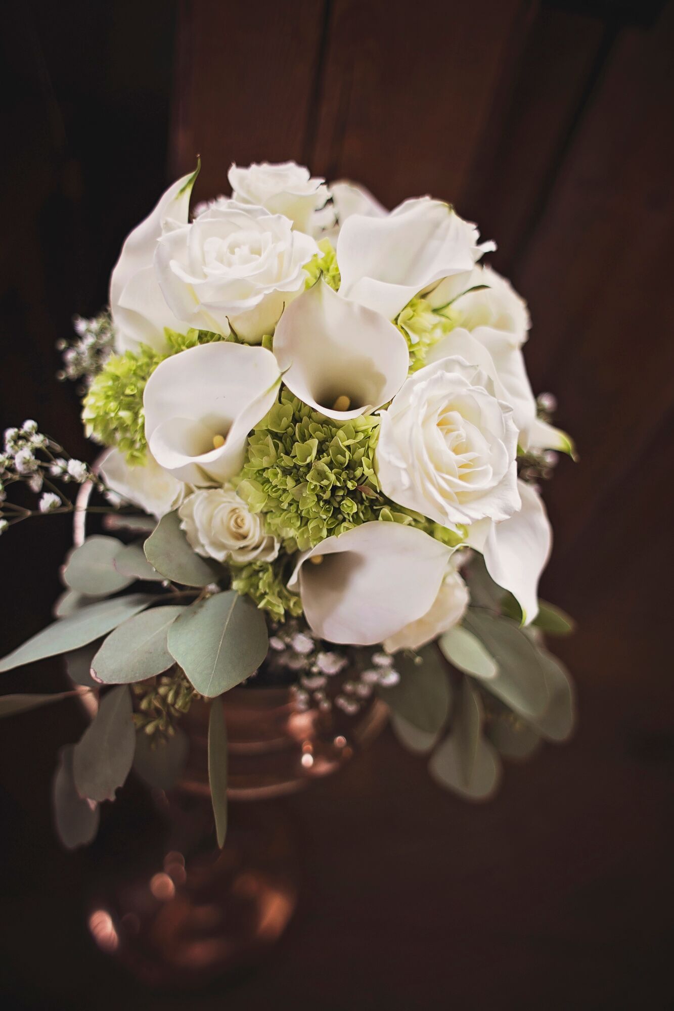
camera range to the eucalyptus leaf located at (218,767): 0.405 metres
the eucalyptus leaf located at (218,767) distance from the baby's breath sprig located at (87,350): 0.215 metres
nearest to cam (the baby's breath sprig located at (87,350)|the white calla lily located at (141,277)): The white calla lily
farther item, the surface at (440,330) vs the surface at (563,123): The surface at (563,123)
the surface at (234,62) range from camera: 0.524 metres
